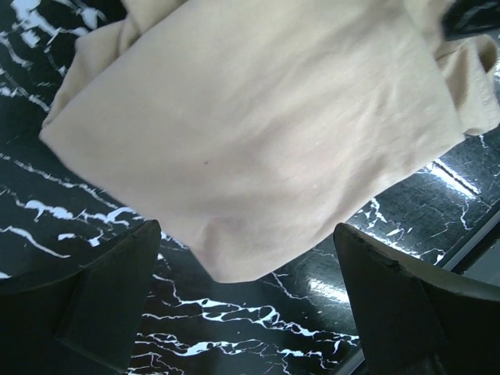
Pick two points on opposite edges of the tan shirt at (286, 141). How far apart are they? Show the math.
Real span ≈ 24.8 cm
Edge pixels: (43, 141), (461, 141)
Apparent span = 461 - 43 = 418 px
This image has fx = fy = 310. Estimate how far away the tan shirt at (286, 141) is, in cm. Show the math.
Depth = focal length · real span / apparent span = 310 · 24.8 / 418 = 18.4 cm
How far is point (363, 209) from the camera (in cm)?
26.2
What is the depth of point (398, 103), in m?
0.188
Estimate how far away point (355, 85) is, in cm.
17.8
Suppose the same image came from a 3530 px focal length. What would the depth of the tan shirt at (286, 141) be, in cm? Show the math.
Depth = focal length · real span / apparent span = 3530 · 24.8 / 418 = 209.4 cm
